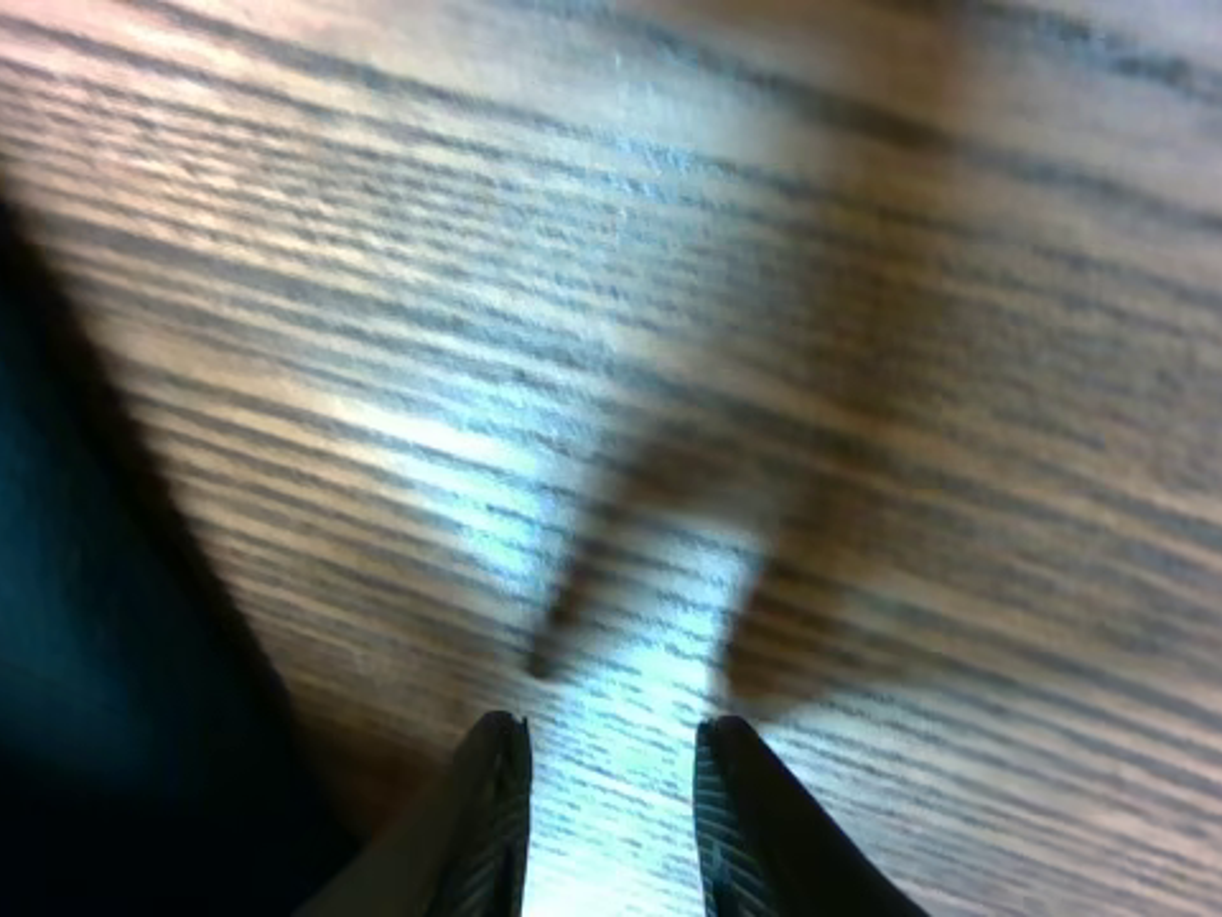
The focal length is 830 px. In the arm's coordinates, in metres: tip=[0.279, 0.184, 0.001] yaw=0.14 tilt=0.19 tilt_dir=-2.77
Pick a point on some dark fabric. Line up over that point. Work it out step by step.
Dark fabric: at (52, 773)
Going straight down, the gripper lands at: (622, 696)
Offset right in the picture ≈ -0.078 m
Offset up in the picture ≈ -0.016 m
Picture right, in the arm's axes = (cos(yaw), sin(yaw)) = (cos(0.14), sin(0.14)) = (0.990, 0.140)
Picture up, in the arm's axes = (-sin(yaw), cos(yaw)) = (-0.140, 0.990)
Move = offset right × picture right + offset up × picture up = -0.078 × (0.990, 0.140) + (-0.016) × (-0.140, 0.990) = (-0.075, -0.027) m
Goal = tip + move = (0.279, 0.184) + (-0.075, -0.027) = (0.204, 0.157) m
Distance to move = √((-0.075)² + (-0.027)²) = 0.080 m
Lined up already (within 0.02 m)? 0.080 ≥ 0.02, so no
